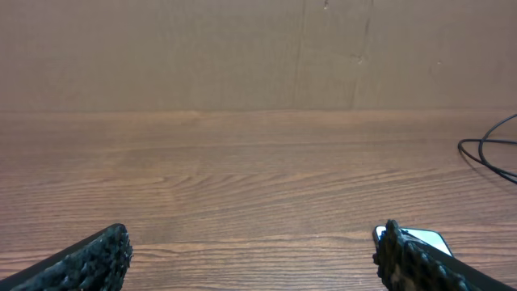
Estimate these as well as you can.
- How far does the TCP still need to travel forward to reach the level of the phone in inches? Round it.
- About 6in.
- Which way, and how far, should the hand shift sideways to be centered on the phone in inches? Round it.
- 8in right.
